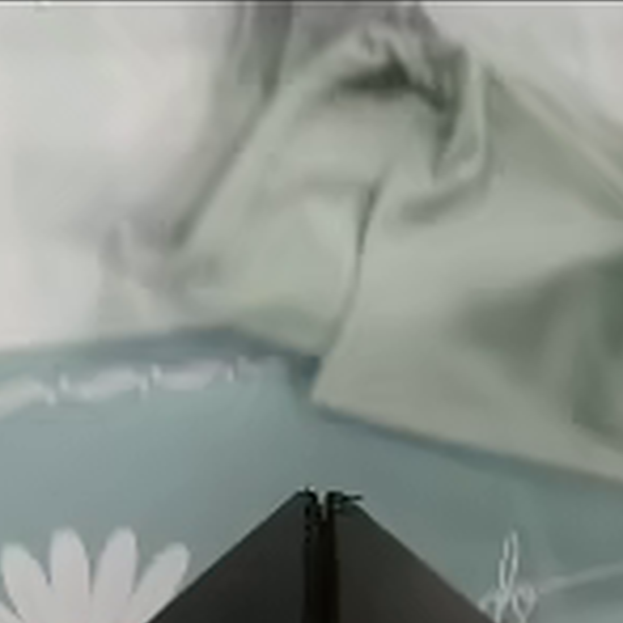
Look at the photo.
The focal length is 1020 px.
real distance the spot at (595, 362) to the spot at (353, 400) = 0.121 m
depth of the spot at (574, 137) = 0.488 m
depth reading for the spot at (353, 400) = 0.423 m
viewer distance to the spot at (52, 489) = 0.372 m
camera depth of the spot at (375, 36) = 0.459 m
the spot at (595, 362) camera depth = 0.464 m
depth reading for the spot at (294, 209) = 0.429 m
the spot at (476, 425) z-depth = 0.440 m
